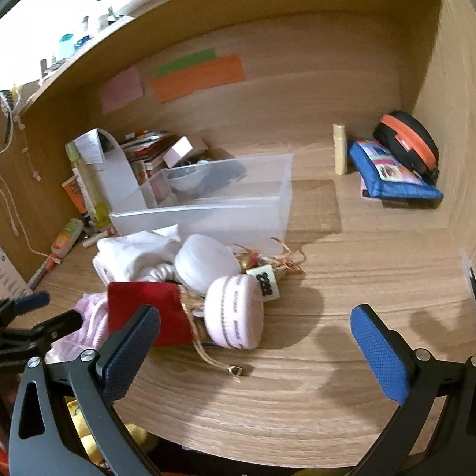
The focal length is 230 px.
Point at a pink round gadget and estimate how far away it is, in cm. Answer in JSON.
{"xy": [233, 304], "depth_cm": 15.6}
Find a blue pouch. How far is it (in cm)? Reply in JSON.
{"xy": [387, 181], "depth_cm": 26.6}
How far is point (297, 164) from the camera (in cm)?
46.3
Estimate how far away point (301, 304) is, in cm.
21.0
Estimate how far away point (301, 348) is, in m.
0.17
